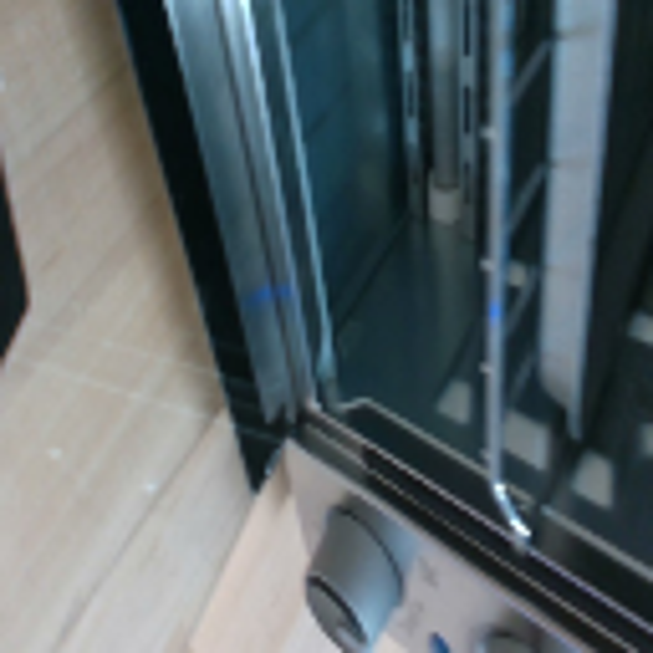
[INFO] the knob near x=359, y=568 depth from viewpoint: 221 mm
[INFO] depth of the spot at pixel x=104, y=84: 165 mm
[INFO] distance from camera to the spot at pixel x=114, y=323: 183 mm
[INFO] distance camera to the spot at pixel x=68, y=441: 178 mm
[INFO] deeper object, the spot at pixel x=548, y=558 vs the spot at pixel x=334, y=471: The spot at pixel x=334, y=471
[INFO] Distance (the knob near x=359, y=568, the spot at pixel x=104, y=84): 142 mm
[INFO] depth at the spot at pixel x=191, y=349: 211 mm
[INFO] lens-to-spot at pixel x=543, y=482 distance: 195 mm
